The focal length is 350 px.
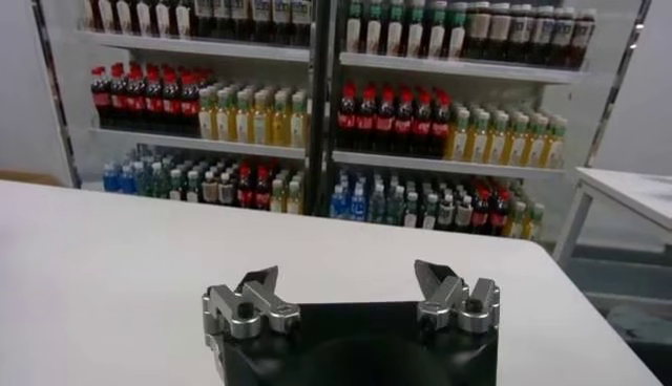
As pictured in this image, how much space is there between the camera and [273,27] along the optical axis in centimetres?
127.7

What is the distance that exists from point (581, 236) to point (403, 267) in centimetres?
220.4

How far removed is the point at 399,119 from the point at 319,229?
32.50 inches

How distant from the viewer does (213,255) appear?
52.6cm

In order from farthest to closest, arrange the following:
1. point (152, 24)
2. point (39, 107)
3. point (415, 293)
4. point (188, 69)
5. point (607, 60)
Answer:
point (39, 107) → point (188, 69) → point (152, 24) → point (607, 60) → point (415, 293)

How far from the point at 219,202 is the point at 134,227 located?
36.00 inches

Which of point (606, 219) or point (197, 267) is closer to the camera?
point (197, 267)

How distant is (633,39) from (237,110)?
1.368 metres

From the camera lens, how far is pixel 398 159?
133.7 centimetres

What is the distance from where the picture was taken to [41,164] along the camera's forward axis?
222.9 centimetres

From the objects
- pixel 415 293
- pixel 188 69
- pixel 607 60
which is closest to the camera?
pixel 415 293

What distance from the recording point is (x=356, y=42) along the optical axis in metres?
1.261

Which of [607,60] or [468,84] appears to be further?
[468,84]

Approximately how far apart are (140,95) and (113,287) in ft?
3.804

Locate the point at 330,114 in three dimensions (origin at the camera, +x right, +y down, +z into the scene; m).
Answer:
(-0.034, -0.295, 1.245)

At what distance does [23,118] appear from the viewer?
211.9 cm

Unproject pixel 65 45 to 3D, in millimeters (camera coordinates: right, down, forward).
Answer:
(-1028, -569, 1294)

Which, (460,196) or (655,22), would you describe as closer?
(460,196)

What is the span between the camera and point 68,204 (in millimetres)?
635

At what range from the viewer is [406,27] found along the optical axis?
4.084 feet

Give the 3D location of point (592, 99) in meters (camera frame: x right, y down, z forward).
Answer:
(0.882, -0.342, 1.202)

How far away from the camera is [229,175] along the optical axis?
4.791 ft

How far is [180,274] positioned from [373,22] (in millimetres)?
1095
